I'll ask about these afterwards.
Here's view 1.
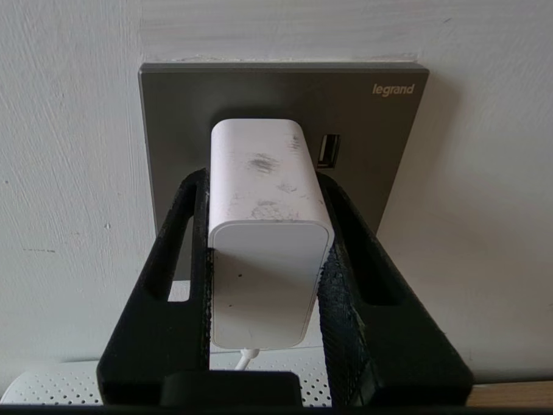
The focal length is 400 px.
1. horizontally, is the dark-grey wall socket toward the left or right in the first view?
Left.
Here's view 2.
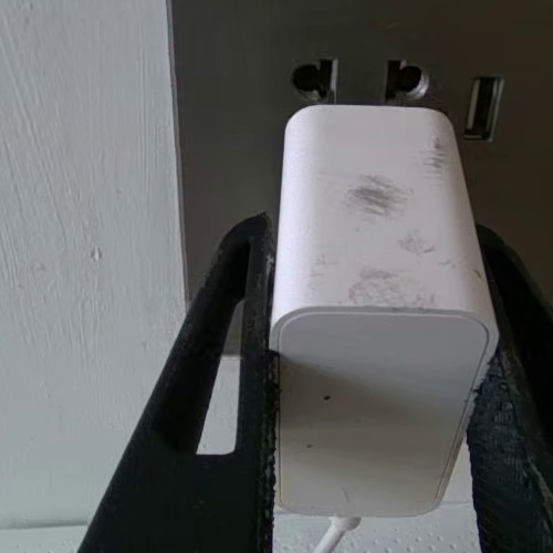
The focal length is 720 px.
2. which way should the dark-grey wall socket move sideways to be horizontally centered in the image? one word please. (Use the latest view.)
Left.
